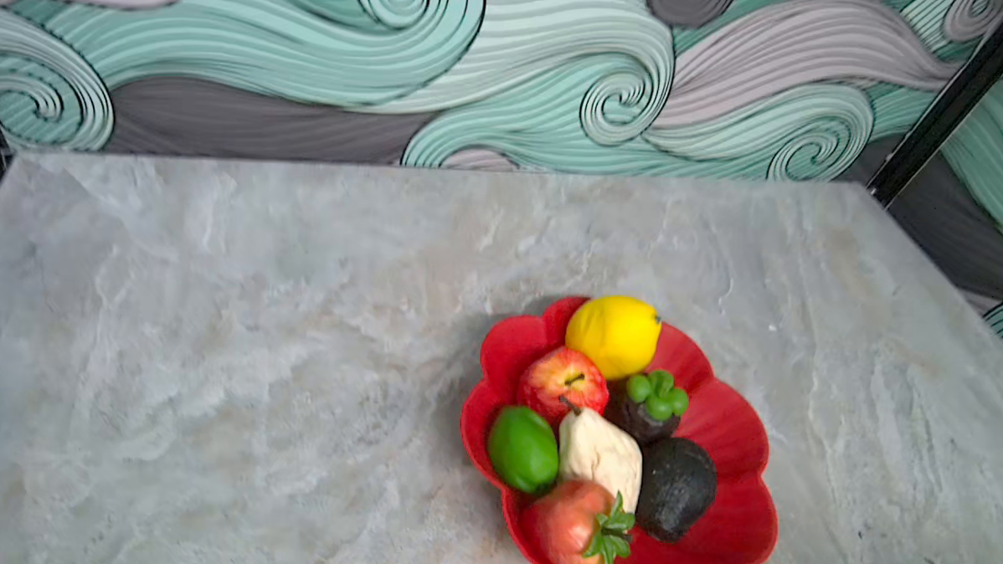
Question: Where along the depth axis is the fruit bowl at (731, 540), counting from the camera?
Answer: 0.422 m.

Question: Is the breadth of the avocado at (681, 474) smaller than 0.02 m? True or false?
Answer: False.

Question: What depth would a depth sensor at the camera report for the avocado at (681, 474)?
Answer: 0.424 m.

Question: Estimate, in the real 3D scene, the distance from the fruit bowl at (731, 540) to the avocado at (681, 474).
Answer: 0.059 m.

